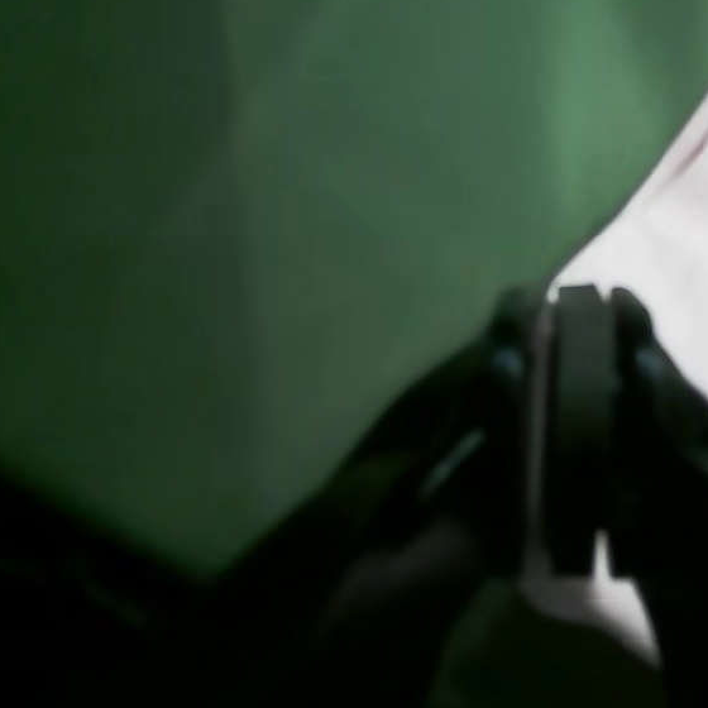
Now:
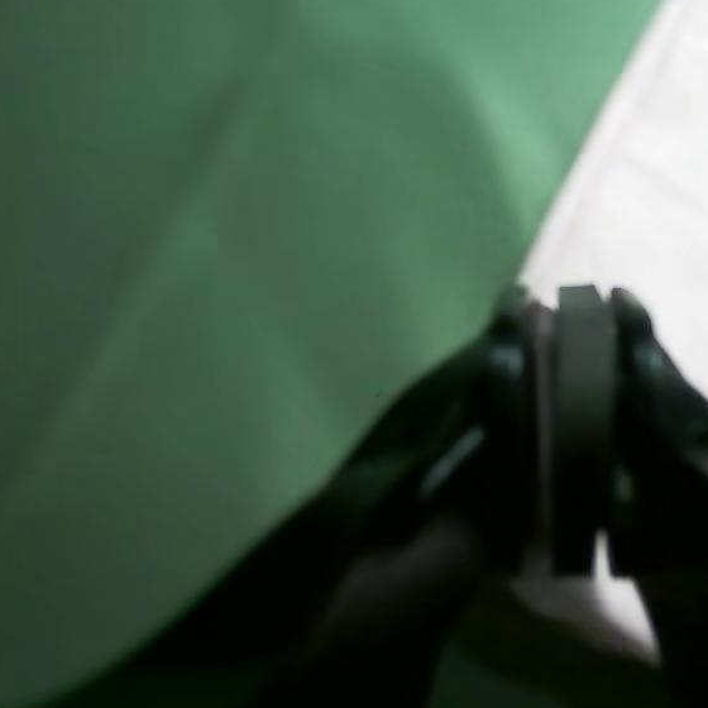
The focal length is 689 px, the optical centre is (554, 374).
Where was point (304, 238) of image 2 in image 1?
out of view
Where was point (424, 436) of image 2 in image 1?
on the gripper
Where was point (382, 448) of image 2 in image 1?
on the gripper
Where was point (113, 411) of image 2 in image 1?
out of view
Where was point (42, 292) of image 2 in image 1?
out of view
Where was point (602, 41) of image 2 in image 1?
out of view
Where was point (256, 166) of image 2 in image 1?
out of view
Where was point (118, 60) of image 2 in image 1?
out of view
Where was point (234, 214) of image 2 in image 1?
out of view
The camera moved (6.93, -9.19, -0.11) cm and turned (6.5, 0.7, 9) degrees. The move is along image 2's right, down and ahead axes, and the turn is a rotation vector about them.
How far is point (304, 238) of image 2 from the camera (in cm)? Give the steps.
Same point in image 1: out of view, so can't triangulate
Depth ≈ 23.4 cm
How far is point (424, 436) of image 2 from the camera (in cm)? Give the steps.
Same point in image 1: it moves with the camera, so can't triangulate
Depth ≈ 8.4 cm
